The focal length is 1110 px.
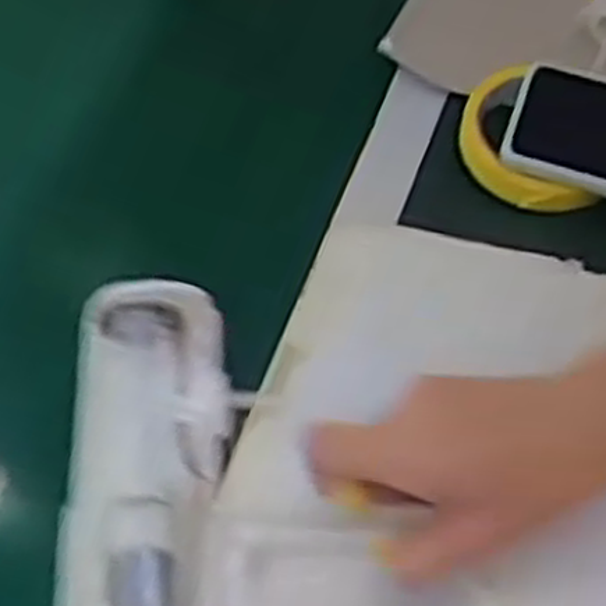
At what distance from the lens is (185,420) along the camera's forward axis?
0.500 meters

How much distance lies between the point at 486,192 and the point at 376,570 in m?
0.244

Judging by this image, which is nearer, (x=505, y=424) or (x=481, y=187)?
(x=505, y=424)

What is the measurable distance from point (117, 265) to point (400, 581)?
5.796 feet

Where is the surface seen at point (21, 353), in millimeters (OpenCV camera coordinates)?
(-529, 96, 2118)

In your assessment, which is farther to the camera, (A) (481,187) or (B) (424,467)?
(A) (481,187)

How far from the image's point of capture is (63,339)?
2.091 m

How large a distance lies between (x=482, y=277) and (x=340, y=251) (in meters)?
0.076

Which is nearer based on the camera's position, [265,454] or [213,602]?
[213,602]

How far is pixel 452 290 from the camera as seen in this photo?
0.586m

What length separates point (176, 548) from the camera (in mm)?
467

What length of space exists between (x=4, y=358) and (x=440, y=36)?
153.0cm

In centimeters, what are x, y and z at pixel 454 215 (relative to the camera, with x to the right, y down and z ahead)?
(8.3, -4.8, 60.8)

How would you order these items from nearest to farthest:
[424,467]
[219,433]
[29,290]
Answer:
[424,467], [219,433], [29,290]

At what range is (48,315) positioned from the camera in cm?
212.9

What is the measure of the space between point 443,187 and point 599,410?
0.217 meters

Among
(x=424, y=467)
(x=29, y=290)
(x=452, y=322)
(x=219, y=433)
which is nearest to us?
(x=424, y=467)

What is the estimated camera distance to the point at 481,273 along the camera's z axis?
1.933 feet

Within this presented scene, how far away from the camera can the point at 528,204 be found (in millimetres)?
609

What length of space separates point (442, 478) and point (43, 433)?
1.981m

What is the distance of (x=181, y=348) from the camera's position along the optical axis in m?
0.535

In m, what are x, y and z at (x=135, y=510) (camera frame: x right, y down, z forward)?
(-0.071, 0.088, 0.468)

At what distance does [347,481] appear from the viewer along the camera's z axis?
435 mm
